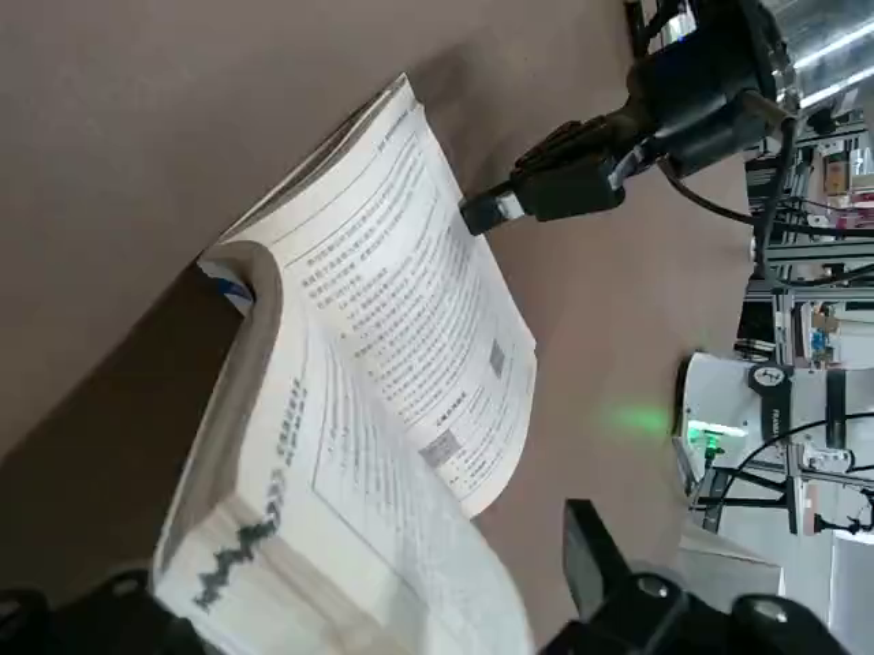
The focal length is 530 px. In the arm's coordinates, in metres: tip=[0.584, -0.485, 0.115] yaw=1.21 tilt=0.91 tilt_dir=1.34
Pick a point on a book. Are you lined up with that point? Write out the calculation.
Book: pixel (365, 422)
Spot straight below the gripper: (394, 501)
Offset right in the image ≈ 0.007 m, ignoring height (the point only appears left of the landing spot because of the viewpoint)
Offset up in the image ≈ 0.021 m
Image right, in the arm's axes = (cos(yaw), sin(yaw)) = (cos(1.21), sin(1.21)) = (0.353, 0.936)
Image up, in the arm's axes = (-sin(yaw), cos(yaw)) = (-0.936, 0.353)
Move = offset right × image right + offset up × image up = 0.007 × (0.353, 0.936) + 0.021 × (-0.936, 0.353) = (-0.017, 0.014) m
New position = tip + move = (0.584, -0.485) + (-0.017, 0.014) = (0.567, -0.471) m
Length of the move = √((-0.017)² + 0.014²) = 0.022 m
Lined up (within 0.02 m)? 0.022 ≥ 0.02, so no
